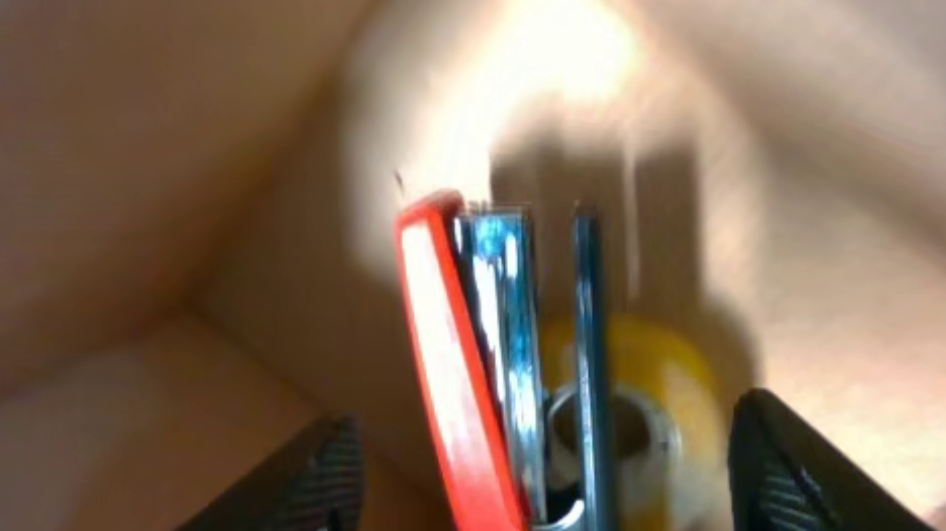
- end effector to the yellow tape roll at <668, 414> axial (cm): 4.6
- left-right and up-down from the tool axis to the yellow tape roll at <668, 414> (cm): 3.2 to the right; 3.1 down
